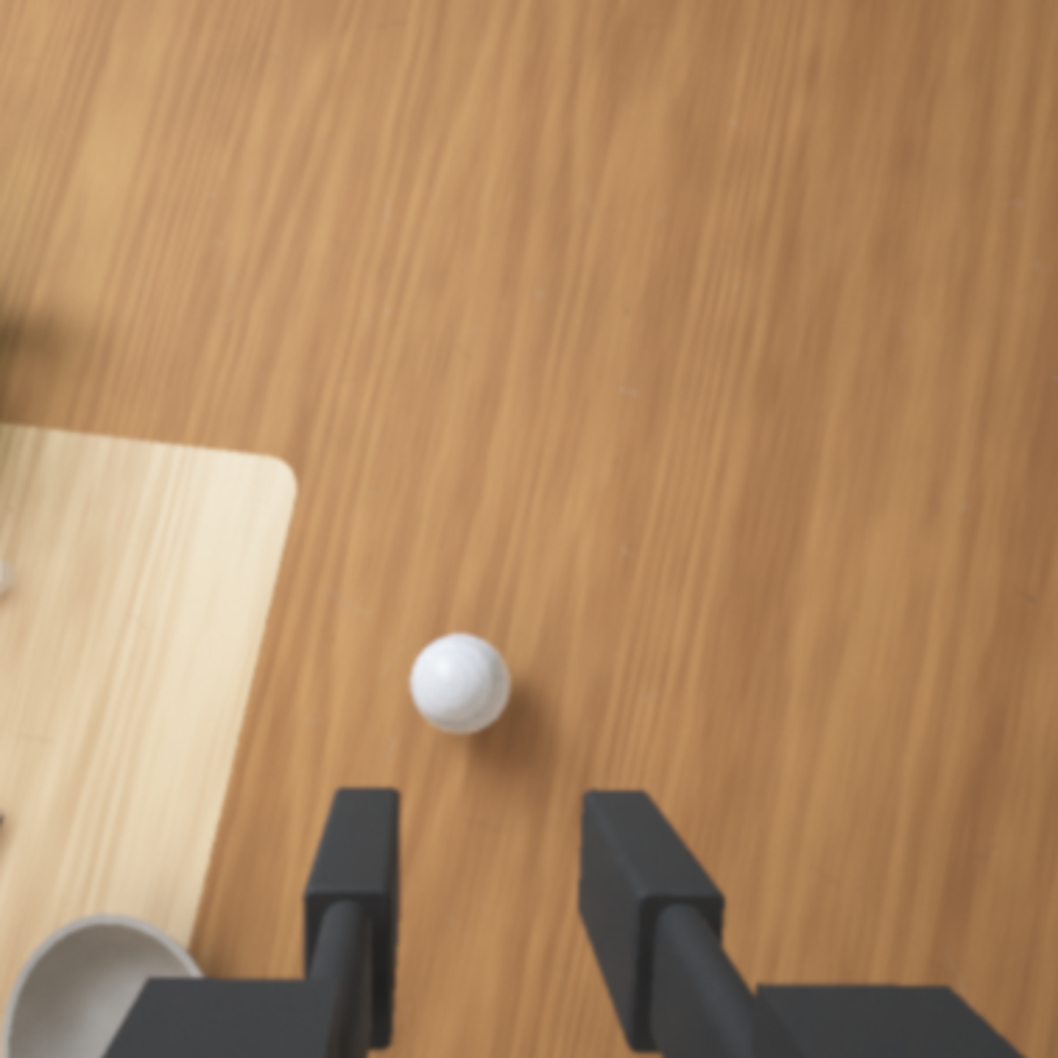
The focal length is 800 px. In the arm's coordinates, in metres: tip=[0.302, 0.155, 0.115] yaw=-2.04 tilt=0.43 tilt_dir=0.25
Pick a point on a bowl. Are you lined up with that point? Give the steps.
Bowl: at (76, 1011)
Where the gripper would land: (580, 804)
Gap right in the image ≈ -0.168 m
Gap up in the image ≈ -0.073 m
Image right, in the arm's axes = (cos(yaw), sin(yaw)) = (cos(-2.04), sin(-2.04)) = (-0.452, -0.892)
Image up, in the arm's axes = (-sin(yaw), cos(yaw)) = (0.892, -0.452)
Move = gap right × image right + gap up × image up = -0.168 × (-0.452, -0.892) + (-0.073) × (0.892, -0.452) = (0.011, 0.183) m
Goal = tip + move = (0.302, 0.155) + (0.011, 0.183) = (0.313, 0.338) m
Distance to move = √(0.011² + 0.183²) = 0.183 m
Lined up (within 0.02 m)? 0.183 ≥ 0.02, so no
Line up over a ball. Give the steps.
Ball: at (462, 685)
Where the gripper would land: (580, 804)
Gap right in the image ≈ -0.028 m
Gap up in the image ≈ 0.033 m
Image right, in the arm's axes = (cos(yaw), sin(yaw)) = (cos(-2.04), sin(-2.04)) = (-0.452, -0.892)
Image up, in the arm's axes = (-sin(yaw), cos(yaw)) = (0.892, -0.452)
Move = gap right × image right + gap up × image up = -0.028 × (-0.452, -0.892) + 0.033 × (0.892, -0.452) = (0.042, 0.010) m
Goal = tip + move = (0.302, 0.155) + (0.042, 0.010) = (0.344, 0.165) m
Distance to move = √(0.042² + 0.010²) = 0.043 m
Lined up before the move (within 0.02 m)? 0.043 ≥ 0.02, so no
